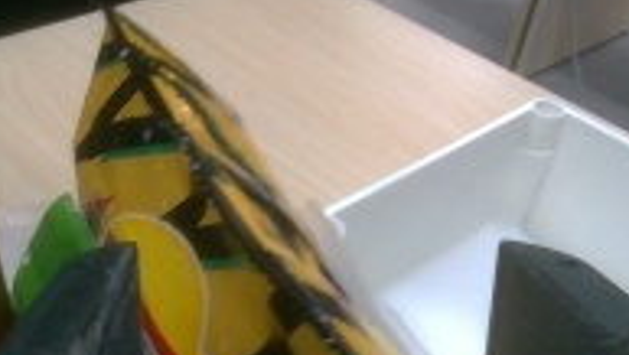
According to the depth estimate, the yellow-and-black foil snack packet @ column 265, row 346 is 12.2 cm from the camera.
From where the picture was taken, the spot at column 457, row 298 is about 39.8 cm away.
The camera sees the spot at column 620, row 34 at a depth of 220.4 cm.
